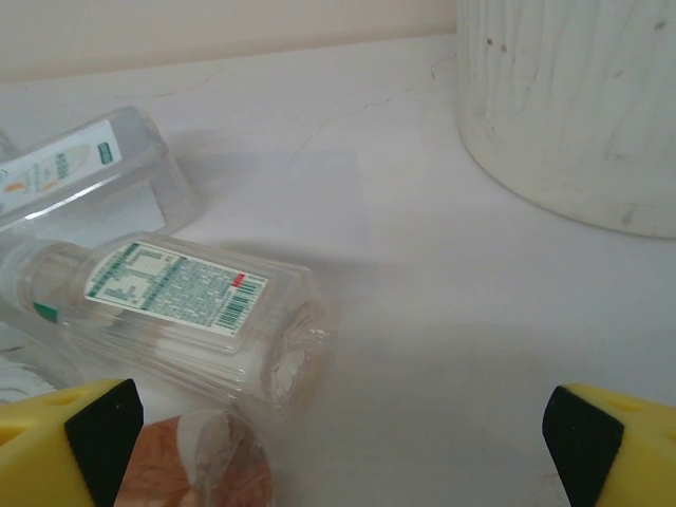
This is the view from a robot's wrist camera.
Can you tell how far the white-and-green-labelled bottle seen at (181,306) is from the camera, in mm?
I'd say 151 mm.

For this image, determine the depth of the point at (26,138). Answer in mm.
386 mm or so.

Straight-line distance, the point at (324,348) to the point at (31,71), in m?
My estimate is 0.520 m.

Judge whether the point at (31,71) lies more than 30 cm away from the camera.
yes

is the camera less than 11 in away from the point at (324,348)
yes

